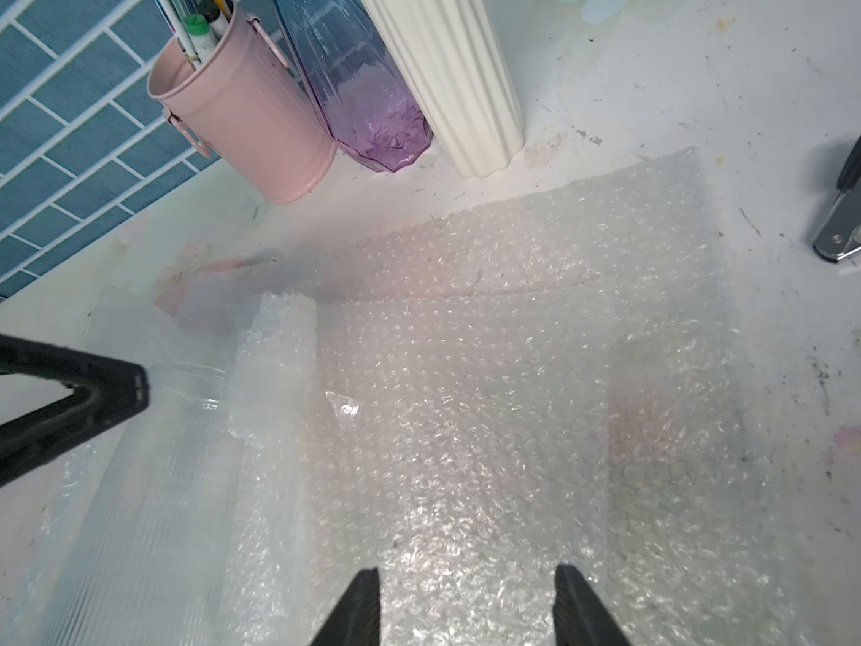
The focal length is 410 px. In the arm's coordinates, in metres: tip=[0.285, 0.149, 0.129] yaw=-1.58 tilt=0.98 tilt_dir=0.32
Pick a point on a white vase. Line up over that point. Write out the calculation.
White vase: at (423, 2)
Going straight down, the gripper lands at: (564, 571)
Gap right in the image ~ -0.022 m
Gap up in the image ~ 0.239 m
Image right, in the arm's axes = (cos(yaw), sin(yaw)) = (cos(-1.58), sin(-1.58)) = (-0.009, -1.000)
Image up, in the arm's axes = (-sin(yaw), cos(yaw)) = (1.000, -0.009)
Move = gap right * image right + gap up * image up = -0.022 * (-0.009, -1.000) + 0.239 * (1.000, -0.009) = (0.239, 0.020) m
Goal = tip + move = (0.285, 0.149) + (0.239, 0.020) = (0.524, 0.169) m
Distance to move = sqrt(0.239**2 + 0.020**2) = 0.240 m
Lined up already (within 0.02 m)? 0.240 >= 0.02, so no
